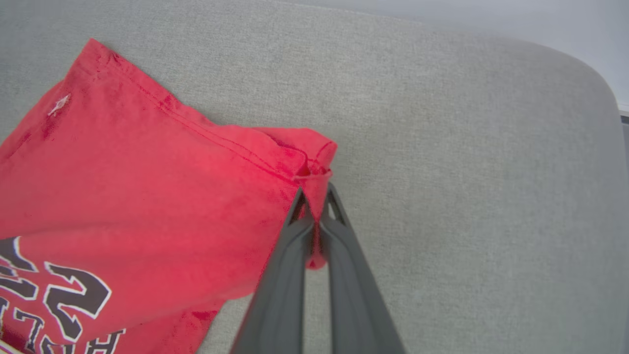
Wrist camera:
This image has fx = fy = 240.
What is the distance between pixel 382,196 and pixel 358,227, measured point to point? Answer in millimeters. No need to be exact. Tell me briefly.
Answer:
Approximately 36 mm.
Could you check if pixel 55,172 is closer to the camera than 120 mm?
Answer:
No
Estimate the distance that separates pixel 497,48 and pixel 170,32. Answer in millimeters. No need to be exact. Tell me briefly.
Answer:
I'd say 356 mm.
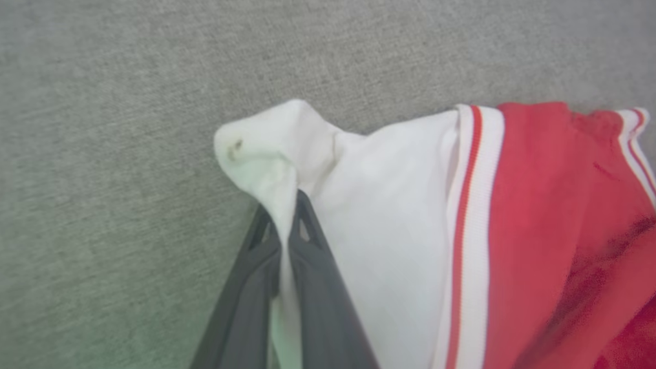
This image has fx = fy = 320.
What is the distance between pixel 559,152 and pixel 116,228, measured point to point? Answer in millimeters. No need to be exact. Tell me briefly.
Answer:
Approximately 165 mm.
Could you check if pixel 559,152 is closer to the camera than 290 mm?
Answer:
Yes
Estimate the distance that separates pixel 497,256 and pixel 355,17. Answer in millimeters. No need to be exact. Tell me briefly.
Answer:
I'd say 108 mm.
